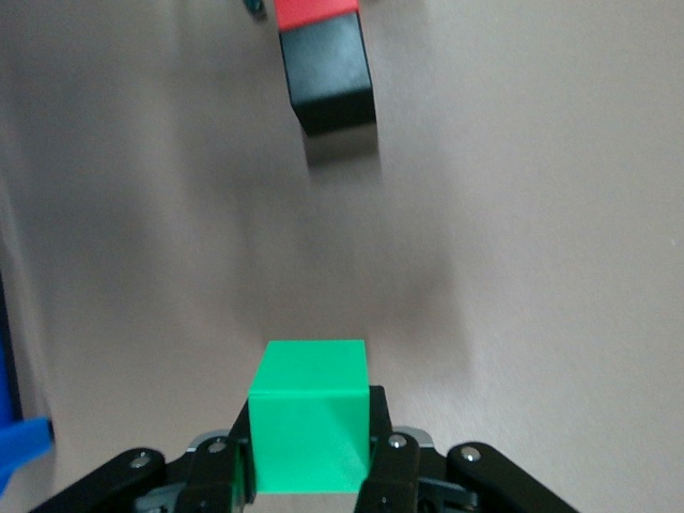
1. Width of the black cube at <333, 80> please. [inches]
I'd estimate 1.3 in.
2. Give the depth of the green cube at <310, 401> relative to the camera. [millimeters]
Somewhere near 118 mm.
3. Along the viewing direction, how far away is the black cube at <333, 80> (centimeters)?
The camera is 16.5 cm from the black cube at <333, 80>.
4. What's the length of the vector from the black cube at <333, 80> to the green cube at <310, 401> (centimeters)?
Around 12.2 cm, point to point.
